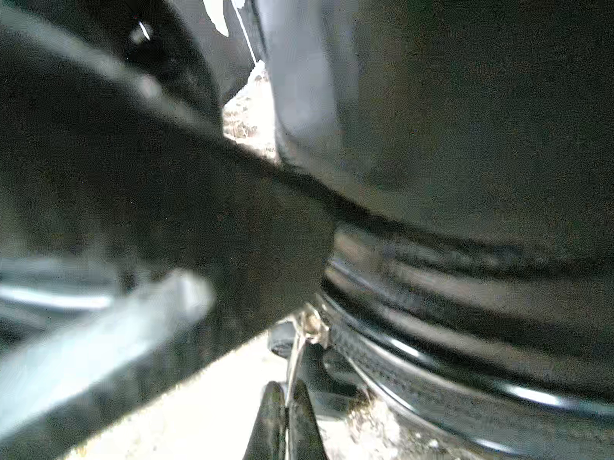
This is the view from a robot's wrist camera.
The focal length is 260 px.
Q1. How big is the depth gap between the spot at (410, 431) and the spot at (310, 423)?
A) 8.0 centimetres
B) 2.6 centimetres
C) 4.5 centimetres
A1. A

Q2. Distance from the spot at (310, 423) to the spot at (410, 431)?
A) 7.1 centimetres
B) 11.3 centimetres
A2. B

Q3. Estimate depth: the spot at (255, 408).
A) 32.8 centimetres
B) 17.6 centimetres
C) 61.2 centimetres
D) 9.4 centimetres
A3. B

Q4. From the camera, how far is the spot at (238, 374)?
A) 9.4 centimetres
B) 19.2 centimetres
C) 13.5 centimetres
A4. B

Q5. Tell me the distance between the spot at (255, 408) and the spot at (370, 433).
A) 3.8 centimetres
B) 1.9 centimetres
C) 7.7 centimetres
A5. C

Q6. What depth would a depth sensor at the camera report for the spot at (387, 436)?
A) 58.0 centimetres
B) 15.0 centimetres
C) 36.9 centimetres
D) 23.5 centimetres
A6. B

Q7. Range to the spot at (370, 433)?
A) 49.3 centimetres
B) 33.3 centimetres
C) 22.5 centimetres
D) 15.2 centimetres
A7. D

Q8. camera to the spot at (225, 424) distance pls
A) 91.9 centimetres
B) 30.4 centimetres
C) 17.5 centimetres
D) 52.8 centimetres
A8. C

